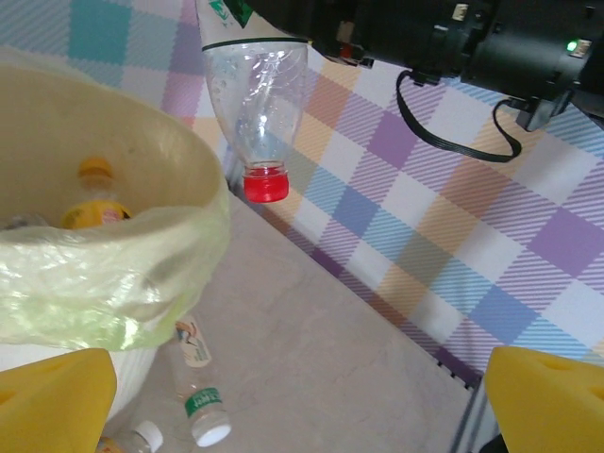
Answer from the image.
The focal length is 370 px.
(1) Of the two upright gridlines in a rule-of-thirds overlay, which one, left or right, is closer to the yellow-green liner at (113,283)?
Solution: left
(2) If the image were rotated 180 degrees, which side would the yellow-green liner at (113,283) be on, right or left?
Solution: right
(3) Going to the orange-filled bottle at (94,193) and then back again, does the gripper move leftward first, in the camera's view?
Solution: yes
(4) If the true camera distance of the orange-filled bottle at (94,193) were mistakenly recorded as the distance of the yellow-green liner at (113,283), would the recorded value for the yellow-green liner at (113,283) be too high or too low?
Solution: too high
